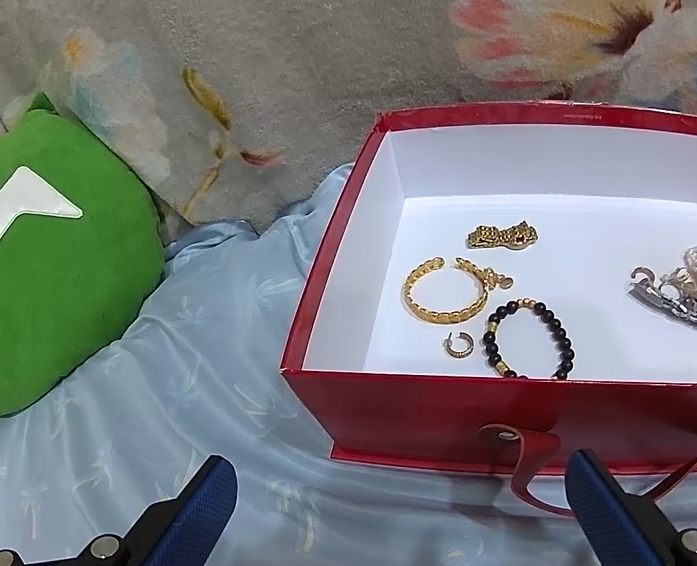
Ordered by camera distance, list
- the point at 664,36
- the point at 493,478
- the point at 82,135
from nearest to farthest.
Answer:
the point at 493,478 < the point at 664,36 < the point at 82,135

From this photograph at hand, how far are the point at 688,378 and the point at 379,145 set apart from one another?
0.912ft

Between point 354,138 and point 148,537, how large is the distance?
363 millimetres

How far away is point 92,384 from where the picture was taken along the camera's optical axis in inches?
13.32

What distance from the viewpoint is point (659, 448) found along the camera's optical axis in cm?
15.4

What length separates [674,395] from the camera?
122 mm

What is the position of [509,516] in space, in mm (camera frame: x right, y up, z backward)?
(79, -117, -179)

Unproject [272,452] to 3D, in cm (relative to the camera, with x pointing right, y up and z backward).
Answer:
(-4.9, -10.3, -24.5)

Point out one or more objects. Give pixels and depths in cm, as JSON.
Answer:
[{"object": "red box", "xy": [592, 417], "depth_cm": 14.5}]

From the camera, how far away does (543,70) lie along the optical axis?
11.57 inches

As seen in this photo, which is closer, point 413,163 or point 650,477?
point 650,477

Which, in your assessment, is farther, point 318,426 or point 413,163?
point 413,163

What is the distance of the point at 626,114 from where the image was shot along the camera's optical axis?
0.264 metres

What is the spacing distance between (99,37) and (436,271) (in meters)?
0.374

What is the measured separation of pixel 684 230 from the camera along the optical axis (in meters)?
0.275

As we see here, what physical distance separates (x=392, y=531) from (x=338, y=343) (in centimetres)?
10.7

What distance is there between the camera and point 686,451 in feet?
0.493

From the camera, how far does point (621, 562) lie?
0.059m
